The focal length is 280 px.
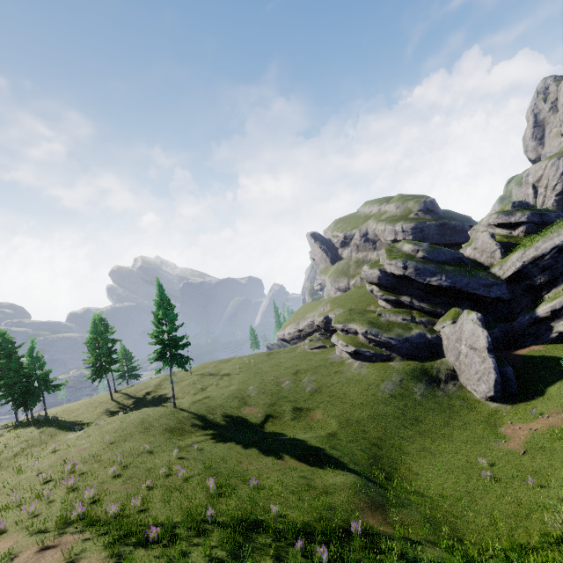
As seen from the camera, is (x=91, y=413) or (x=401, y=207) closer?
(x=91, y=413)

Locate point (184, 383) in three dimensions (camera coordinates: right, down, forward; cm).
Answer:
(-1566, 1651, 4534)

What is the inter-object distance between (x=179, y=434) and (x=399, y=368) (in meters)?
26.0

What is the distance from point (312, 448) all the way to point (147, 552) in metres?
15.0

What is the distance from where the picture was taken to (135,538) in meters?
12.8

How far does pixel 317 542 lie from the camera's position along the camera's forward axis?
44.4ft

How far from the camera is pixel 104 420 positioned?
31734 millimetres

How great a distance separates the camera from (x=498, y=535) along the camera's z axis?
16000 mm

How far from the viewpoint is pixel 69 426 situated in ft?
107

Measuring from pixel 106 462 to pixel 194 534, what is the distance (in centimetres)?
1302

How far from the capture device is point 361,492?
1848cm

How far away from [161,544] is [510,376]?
32207mm

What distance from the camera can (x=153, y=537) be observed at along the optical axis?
42.2ft

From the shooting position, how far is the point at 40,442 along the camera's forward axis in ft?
92.0

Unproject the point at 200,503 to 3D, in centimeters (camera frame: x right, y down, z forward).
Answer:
(-485, 1324, 1678)

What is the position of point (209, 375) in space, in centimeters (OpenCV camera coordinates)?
(-1200, 1568, 4712)

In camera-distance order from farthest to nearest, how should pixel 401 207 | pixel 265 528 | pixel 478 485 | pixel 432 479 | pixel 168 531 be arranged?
pixel 401 207, pixel 432 479, pixel 478 485, pixel 265 528, pixel 168 531

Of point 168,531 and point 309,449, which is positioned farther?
point 309,449

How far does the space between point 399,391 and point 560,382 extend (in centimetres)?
1396

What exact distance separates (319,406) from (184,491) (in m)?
17.3

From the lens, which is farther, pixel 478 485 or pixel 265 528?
pixel 478 485

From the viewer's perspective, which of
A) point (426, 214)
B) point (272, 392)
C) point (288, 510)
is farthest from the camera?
point (426, 214)

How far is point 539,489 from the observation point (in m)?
17.8
